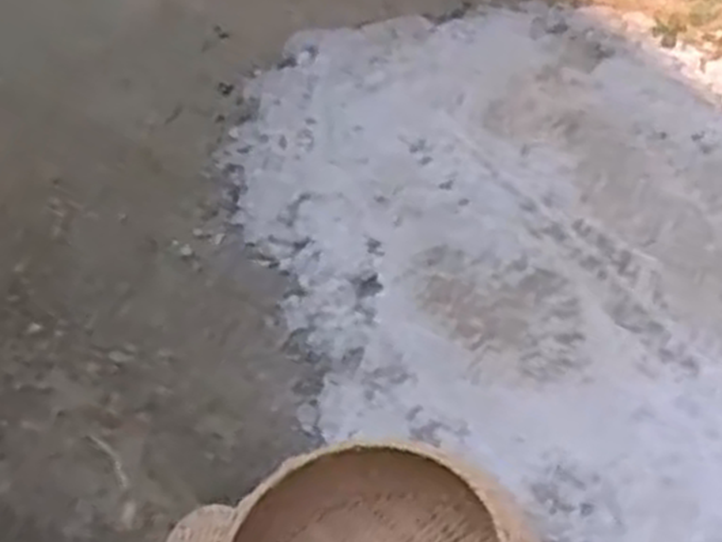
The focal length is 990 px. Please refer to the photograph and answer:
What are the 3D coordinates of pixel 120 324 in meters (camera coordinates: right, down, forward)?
(-0.314, 0.070, 1.267)

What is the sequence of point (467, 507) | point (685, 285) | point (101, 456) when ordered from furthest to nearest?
point (685, 285) > point (101, 456) > point (467, 507)

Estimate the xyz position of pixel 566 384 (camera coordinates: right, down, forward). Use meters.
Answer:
(0.234, 0.130, 1.143)

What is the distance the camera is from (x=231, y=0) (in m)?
1.825

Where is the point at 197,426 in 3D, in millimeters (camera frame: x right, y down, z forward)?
(-194, 185, 1158)

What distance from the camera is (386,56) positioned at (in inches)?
66.47

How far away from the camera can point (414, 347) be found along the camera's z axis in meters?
1.209

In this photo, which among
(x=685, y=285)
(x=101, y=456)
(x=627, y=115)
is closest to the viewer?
(x=101, y=456)

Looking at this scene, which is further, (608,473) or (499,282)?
(499,282)

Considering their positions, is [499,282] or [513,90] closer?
[499,282]

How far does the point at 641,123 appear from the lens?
4.972 ft

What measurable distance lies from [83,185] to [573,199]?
0.723 meters

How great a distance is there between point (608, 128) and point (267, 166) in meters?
0.515

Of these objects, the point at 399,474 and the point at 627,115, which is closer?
the point at 399,474

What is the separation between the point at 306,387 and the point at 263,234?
0.946ft

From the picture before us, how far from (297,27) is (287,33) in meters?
0.021

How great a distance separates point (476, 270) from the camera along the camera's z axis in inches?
50.92

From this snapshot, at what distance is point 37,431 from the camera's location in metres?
1.189

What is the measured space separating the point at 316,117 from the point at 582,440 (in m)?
0.718

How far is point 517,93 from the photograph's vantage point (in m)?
1.601

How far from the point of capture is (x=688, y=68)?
162.1cm

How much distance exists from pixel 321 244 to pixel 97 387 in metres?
0.364

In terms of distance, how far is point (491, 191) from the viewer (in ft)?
4.617
